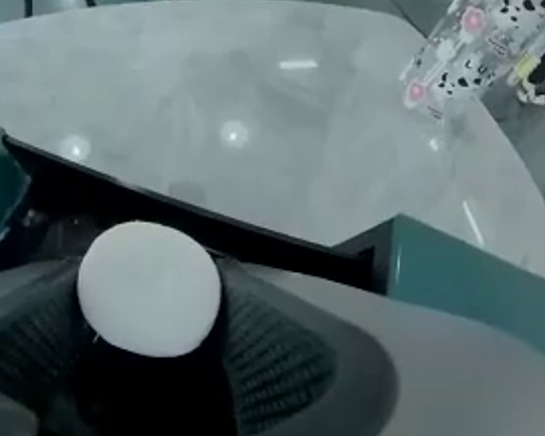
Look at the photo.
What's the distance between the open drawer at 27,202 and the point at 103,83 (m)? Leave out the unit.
0.122

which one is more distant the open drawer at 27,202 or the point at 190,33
point at 190,33

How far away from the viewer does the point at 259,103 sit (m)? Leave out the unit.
0.245

